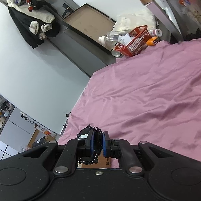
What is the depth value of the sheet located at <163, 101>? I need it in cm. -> 28.6
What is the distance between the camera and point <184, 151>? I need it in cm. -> 19.4
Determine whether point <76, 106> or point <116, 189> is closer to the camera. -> point <116, 189>
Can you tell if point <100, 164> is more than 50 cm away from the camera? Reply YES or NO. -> NO
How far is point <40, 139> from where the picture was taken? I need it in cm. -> 188.4
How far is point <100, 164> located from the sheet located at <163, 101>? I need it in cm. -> 21.7
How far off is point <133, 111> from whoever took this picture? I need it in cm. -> 36.8
